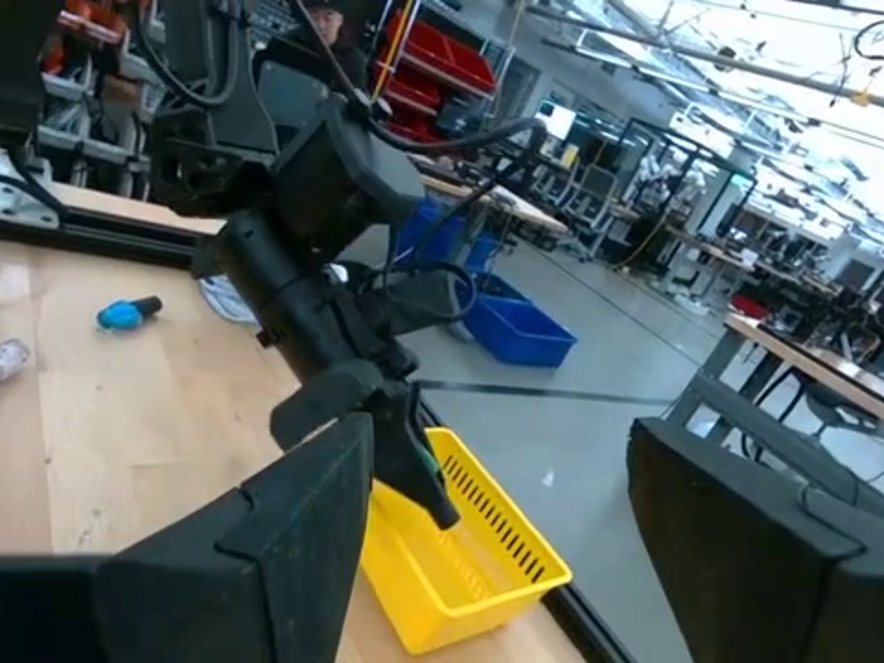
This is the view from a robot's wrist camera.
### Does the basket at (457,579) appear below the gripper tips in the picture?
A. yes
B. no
A

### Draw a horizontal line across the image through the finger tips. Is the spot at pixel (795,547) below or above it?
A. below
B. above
A

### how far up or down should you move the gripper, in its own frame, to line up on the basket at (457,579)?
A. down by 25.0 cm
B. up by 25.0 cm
A

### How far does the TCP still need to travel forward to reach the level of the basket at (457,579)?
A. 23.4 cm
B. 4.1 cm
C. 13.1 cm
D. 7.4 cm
A

